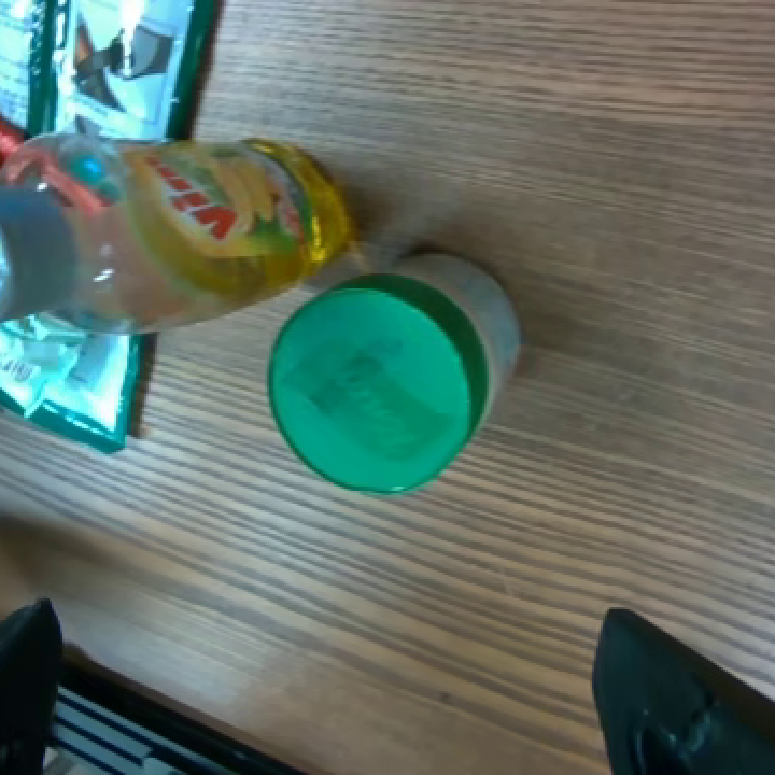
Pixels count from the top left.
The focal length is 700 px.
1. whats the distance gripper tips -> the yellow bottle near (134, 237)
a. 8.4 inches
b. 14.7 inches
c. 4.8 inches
c. 4.8 inches
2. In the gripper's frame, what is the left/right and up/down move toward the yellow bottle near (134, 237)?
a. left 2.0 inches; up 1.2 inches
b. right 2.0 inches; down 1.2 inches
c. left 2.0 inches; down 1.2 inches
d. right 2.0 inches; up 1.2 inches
a. left 2.0 inches; up 1.2 inches
